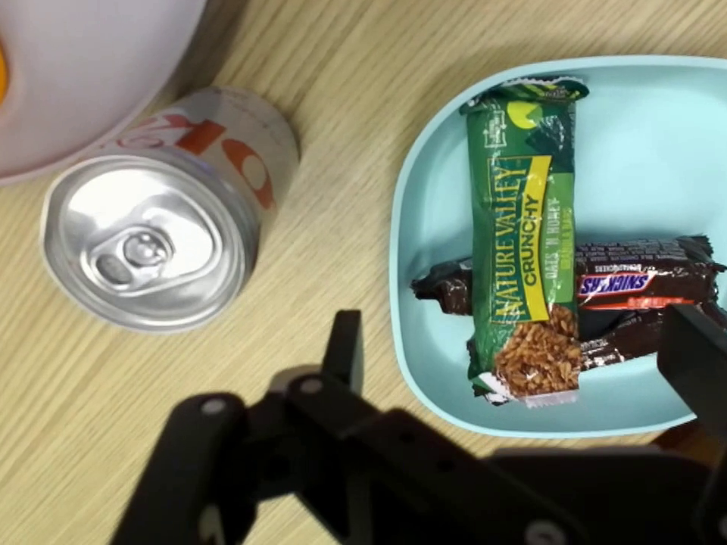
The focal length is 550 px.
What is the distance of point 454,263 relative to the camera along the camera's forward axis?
249mm

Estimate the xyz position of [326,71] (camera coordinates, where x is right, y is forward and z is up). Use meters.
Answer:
(-0.015, 0.232, 0.084)

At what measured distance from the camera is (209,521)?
8.5 cm

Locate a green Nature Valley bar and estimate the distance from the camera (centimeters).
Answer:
(524, 219), 21.3 centimeters

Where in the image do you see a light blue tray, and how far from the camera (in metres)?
[698,144], 0.236 metres

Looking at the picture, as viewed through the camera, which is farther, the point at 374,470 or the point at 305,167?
the point at 305,167

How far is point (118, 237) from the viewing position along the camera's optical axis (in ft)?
0.51

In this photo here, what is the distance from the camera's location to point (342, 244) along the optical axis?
0.27 meters

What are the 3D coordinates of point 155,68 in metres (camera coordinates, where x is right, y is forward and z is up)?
(-0.081, 0.222, 0.080)

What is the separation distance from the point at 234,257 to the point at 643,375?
0.789 feet

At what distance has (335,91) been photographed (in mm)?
236

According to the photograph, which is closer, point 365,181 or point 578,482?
point 578,482

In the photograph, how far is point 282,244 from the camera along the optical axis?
0.27 metres

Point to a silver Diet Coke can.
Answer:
[153,242]

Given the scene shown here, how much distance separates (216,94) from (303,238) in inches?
3.12

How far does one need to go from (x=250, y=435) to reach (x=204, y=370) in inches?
8.36

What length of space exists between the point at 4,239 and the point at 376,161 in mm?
180

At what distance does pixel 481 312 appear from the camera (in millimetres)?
226

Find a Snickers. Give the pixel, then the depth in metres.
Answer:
(638,277), 0.235 metres

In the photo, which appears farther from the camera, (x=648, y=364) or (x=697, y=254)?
(x=648, y=364)

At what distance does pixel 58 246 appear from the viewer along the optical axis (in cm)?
15.8
